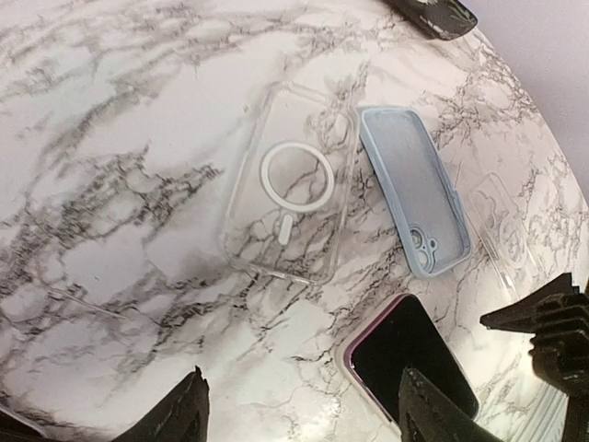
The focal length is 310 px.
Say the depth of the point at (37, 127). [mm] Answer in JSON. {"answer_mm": 168}
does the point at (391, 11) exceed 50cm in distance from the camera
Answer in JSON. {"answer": false}
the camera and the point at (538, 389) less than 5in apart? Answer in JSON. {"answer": false}
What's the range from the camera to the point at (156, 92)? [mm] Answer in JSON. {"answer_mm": 206}
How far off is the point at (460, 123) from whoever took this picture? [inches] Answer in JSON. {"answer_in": 12.3}
